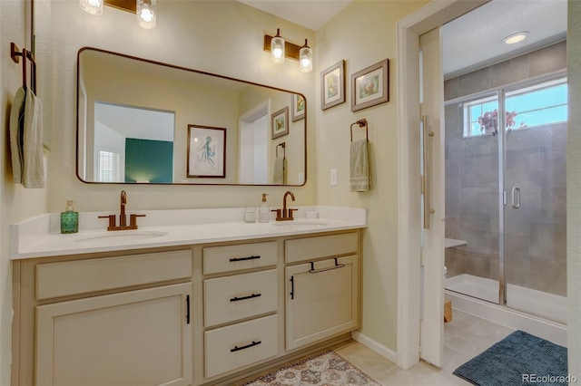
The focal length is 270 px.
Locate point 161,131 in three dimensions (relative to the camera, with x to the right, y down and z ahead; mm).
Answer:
(-855, -405, 1811)

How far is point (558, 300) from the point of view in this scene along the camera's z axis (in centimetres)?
251

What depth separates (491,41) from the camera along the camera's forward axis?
251 cm

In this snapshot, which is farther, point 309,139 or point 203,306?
point 309,139

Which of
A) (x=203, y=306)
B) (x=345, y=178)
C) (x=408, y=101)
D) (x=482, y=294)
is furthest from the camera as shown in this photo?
(x=482, y=294)

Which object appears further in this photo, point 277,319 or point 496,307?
point 496,307

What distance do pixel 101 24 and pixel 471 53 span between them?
10.4 feet

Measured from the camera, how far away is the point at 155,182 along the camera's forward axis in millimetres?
1786

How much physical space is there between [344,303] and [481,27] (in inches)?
99.4

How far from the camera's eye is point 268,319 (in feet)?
5.14

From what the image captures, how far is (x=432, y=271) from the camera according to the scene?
5.53 feet

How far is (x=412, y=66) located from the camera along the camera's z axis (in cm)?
170

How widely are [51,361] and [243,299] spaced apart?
80cm

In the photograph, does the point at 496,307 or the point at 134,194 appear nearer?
the point at 134,194

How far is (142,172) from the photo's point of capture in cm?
174

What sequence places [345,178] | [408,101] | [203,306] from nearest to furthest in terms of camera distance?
1. [203,306]
2. [408,101]
3. [345,178]

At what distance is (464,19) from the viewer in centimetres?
219

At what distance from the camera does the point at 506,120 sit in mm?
2824

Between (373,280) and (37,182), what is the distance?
6.16ft

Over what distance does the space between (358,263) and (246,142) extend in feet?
4.01

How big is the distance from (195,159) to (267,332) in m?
1.22

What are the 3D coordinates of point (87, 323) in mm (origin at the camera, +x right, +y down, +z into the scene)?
(-842, 544, 1137)

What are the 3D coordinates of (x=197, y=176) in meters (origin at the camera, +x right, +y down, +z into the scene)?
(-0.65, -0.12, 1.93)
